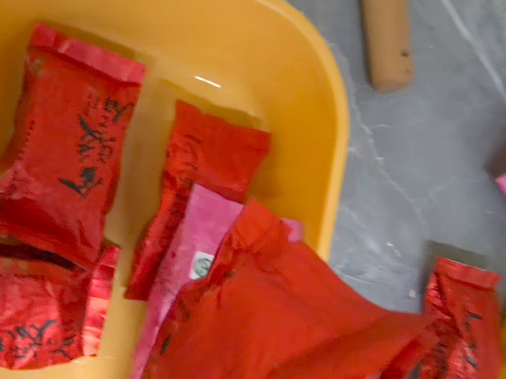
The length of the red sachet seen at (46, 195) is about 9 centimeters.
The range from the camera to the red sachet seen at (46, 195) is 17 centimeters.
